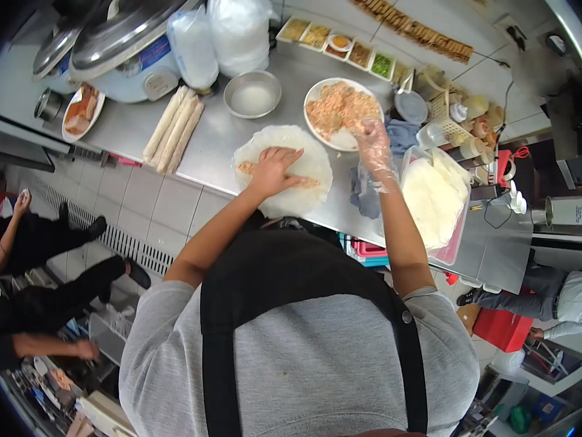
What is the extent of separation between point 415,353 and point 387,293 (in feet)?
0.270

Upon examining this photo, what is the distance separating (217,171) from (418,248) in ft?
1.650

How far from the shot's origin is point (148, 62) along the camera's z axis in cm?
35.8

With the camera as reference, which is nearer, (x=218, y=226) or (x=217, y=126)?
(x=218, y=226)

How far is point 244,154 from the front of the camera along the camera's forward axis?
0.568 m

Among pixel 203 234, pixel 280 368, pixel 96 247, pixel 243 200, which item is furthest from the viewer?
pixel 96 247

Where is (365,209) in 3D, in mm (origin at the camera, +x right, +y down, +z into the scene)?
(204, -24, 590)

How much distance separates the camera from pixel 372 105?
0.522m

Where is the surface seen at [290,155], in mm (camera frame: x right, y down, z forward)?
(-2, -145, 501)

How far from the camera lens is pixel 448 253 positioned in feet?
1.970

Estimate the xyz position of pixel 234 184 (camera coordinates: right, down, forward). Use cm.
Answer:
(-14.5, -8.6, 55.4)

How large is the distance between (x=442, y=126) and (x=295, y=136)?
456 millimetres

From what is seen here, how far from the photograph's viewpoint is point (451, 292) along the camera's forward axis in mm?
1456

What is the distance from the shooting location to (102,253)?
1.214m

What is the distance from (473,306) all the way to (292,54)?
8.065 feet

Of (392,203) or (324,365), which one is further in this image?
(392,203)

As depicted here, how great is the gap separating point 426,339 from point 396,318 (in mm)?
47

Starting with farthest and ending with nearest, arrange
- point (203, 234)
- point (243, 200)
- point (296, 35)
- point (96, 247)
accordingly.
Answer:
point (96, 247) → point (296, 35) → point (243, 200) → point (203, 234)

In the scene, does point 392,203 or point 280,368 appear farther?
point 392,203

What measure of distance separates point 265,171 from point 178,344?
0.384m

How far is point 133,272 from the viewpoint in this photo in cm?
124.0

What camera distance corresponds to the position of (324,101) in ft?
1.682

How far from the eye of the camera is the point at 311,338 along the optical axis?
0.589ft
